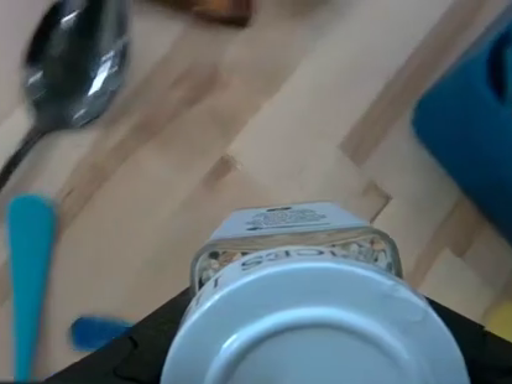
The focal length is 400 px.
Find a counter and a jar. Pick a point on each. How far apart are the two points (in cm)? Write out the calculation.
Counter: pixel (264, 148), depth ≈ 21.4 cm
Jar: pixel (312, 325), depth ≈ 5.9 cm
Offset across the image ≈ 5.6 cm
Depth offset = 21.4 − 5.9 = 15.5 cm
Total distance = √(offset across the image² + depth offset²) = √(5.6² + 15.5²) = 16.5 cm
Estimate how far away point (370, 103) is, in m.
0.228
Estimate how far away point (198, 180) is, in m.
0.206
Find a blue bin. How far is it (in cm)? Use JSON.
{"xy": [499, 136], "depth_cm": 18.1}
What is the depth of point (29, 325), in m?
0.183
